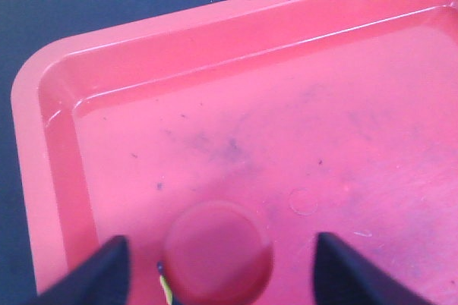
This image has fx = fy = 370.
Am I to the right of the tray, meaning I should slide left? Reply YES or NO.
NO
Up-down offset from the TCP line to the tray, per the wrist camera? Reply in plain English.
Looks like 13 mm up.
Looking down the gripper's axis, how far ahead of the tips is the tray? Reply in plain English.
It's 140 mm.
